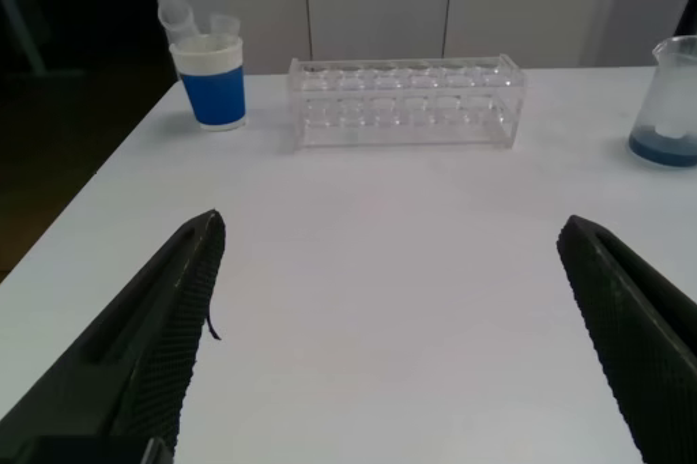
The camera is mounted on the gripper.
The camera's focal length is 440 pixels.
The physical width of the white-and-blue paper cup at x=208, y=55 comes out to 6.3 centimeters.
